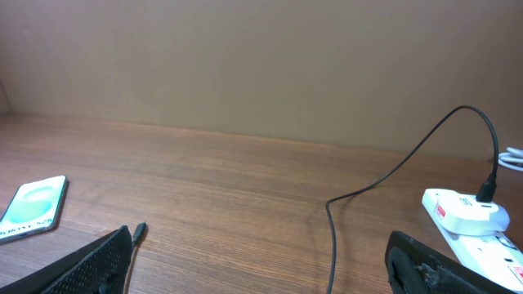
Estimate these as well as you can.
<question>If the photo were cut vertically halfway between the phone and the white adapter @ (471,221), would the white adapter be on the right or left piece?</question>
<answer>Right.</answer>
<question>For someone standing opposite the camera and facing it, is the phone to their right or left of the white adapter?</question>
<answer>Right.</answer>
